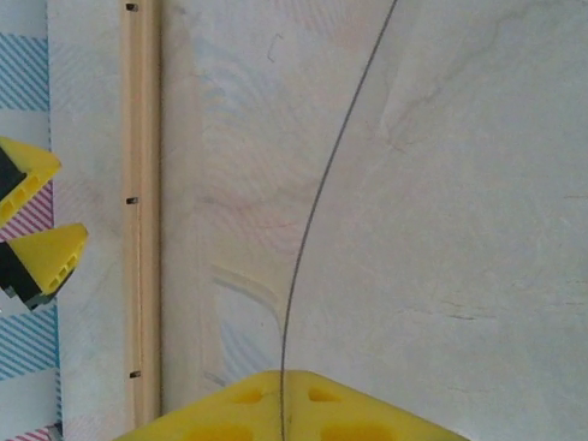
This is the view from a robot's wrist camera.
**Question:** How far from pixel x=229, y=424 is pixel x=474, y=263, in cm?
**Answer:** Somewhere around 12.0 cm.

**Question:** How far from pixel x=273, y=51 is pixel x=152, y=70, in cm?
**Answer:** Somewhere around 11.6 cm.

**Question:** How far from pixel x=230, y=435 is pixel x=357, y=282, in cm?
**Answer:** Somewhere around 14.0 cm.

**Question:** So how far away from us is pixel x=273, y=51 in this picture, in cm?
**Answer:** The depth is 23.3 cm.

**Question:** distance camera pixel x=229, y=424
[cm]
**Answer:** Roughly 7.1 cm from the viewpoint.

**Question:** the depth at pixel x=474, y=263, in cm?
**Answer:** Depth: 16.5 cm.

